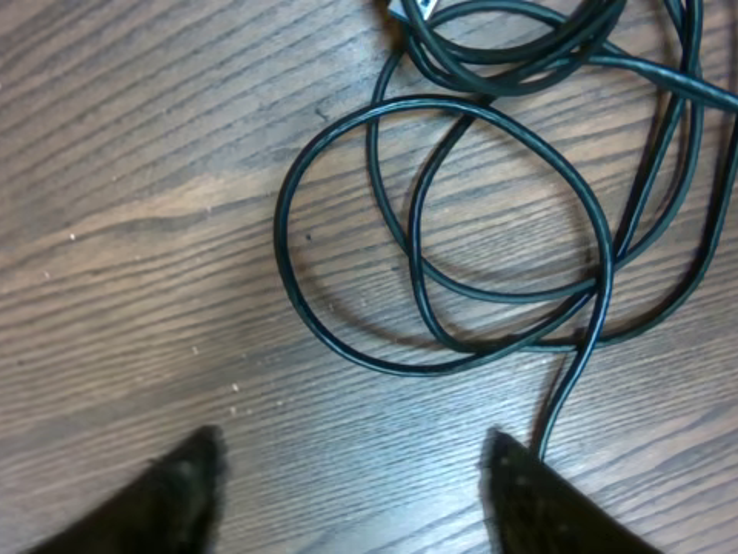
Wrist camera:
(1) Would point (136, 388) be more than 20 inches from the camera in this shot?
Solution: No
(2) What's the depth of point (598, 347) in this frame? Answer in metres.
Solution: 0.207 metres
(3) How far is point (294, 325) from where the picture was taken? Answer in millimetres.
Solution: 204 millimetres
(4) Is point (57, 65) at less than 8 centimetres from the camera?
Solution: No
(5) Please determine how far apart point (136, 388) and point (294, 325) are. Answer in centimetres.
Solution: 7.4 centimetres
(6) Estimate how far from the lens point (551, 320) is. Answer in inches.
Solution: 8.0 inches
